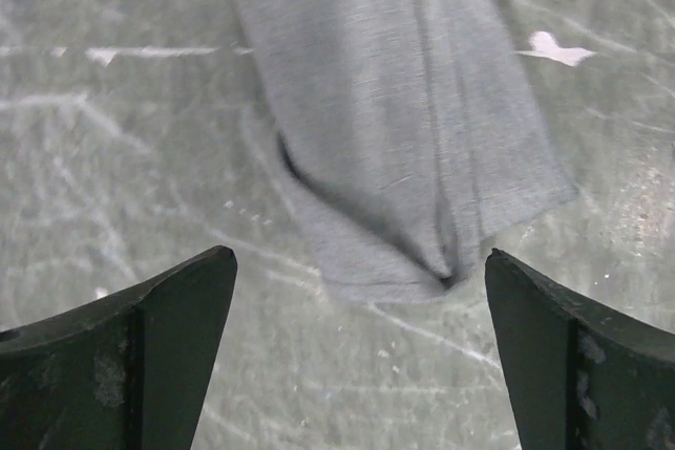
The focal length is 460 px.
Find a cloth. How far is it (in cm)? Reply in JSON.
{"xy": [419, 164], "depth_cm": 26.4}
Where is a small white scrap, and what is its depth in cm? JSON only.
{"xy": [546, 48], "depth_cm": 25.0}
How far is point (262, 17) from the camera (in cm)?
26.6
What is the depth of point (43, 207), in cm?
34.4
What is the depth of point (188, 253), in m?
0.322
